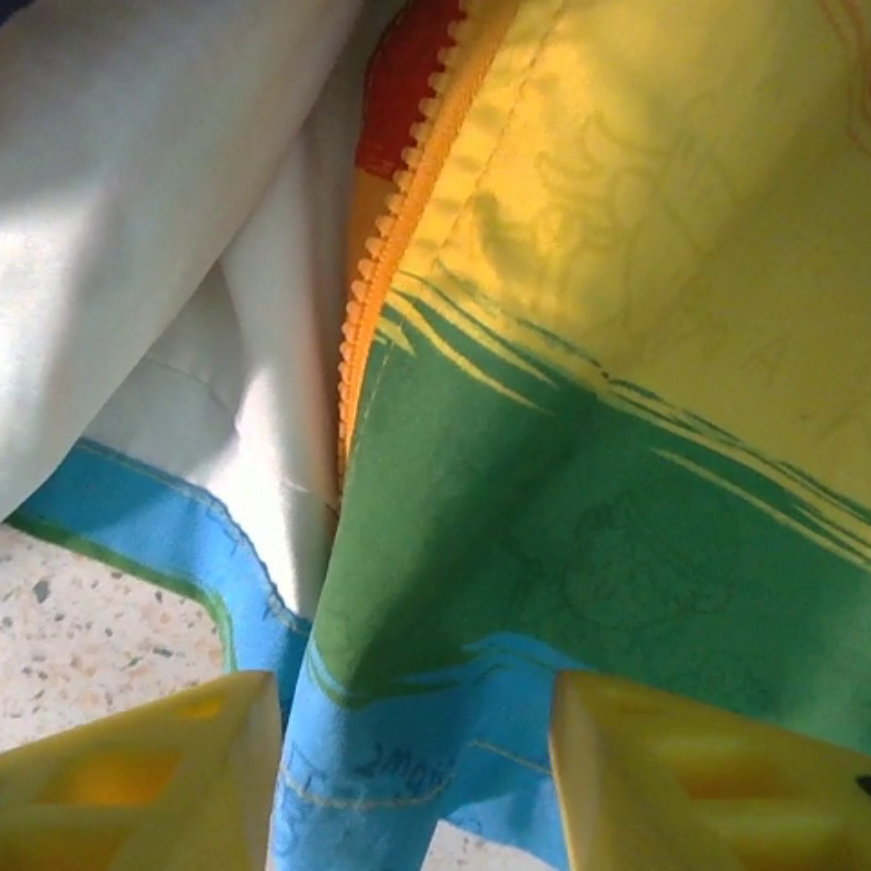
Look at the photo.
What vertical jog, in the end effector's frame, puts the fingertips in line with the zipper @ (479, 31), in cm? up: 8.0 cm
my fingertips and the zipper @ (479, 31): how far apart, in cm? about 8.9 cm
